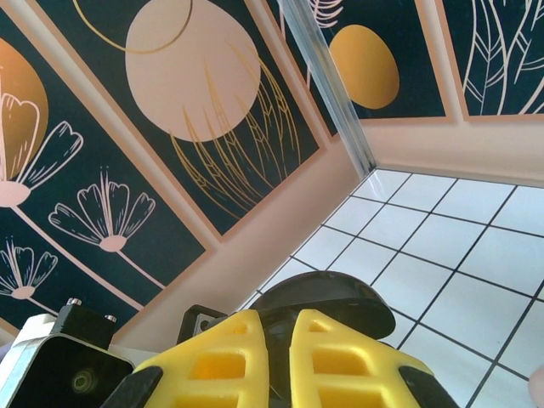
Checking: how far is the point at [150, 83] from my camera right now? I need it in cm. It's about 57.4 centimetres away.
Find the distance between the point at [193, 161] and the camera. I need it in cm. Depth: 64.0 centimetres.
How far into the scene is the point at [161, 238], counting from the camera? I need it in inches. About 24.9 inches from the camera.
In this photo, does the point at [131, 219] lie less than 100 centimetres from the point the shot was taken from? yes
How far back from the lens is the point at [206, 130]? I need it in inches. That's 25.3 inches.
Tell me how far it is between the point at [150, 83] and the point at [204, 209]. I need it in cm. It comes to 24.8 centimetres.
